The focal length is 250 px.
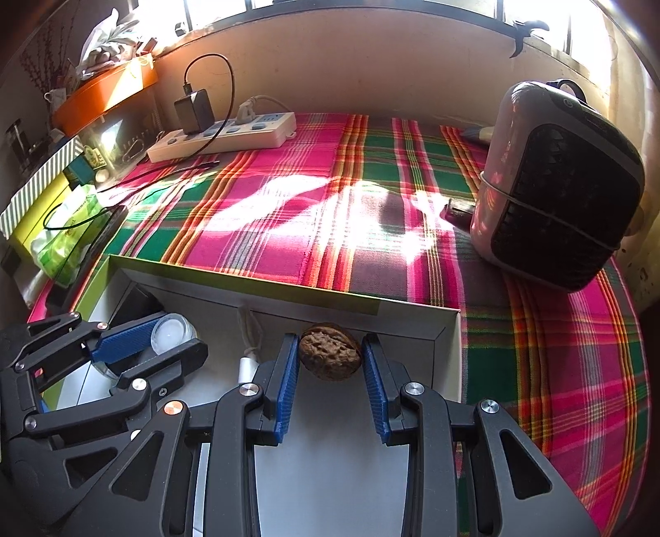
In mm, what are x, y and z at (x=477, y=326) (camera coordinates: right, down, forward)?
(92, 30, 134)

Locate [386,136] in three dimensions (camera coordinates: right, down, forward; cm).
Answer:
(7.7, -18.6, 29.2)

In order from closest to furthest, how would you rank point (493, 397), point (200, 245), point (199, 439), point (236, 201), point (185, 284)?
1. point (199, 439)
2. point (493, 397)
3. point (185, 284)
4. point (200, 245)
5. point (236, 201)

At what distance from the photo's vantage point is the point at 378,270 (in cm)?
16.4

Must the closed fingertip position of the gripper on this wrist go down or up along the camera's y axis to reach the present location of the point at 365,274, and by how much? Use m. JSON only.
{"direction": "up", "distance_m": 0.038}

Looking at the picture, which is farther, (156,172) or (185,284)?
(156,172)

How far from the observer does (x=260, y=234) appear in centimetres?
19.0

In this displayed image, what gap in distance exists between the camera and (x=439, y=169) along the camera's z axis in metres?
0.24

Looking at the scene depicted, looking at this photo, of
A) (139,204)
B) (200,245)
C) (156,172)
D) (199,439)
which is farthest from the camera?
(156,172)

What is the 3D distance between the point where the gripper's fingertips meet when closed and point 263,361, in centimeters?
3.7

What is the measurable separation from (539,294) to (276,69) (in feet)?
1.58

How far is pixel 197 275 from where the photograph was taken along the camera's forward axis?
133mm

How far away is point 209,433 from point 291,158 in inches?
10.67

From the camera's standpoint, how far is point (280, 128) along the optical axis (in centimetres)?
27.6

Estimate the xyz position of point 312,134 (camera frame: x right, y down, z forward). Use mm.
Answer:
(-21, -191, 303)

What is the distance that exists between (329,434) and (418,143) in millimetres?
323

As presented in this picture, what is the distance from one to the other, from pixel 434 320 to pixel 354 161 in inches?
7.94

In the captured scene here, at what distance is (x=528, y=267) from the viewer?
0.431 feet

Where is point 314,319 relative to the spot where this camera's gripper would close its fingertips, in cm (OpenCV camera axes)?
(-0.8, -1.3, 0.8)

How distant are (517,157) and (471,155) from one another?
21.0cm

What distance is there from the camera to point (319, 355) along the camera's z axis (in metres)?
0.11

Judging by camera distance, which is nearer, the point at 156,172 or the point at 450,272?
the point at 450,272

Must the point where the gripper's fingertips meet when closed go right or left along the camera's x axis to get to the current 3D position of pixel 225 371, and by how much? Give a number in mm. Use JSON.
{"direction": "left", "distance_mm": 58}

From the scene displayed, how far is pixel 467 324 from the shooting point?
0.14m

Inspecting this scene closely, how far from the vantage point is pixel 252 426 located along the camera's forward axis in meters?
0.07

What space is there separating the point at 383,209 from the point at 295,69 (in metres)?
0.34

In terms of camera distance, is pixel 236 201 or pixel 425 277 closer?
pixel 425 277
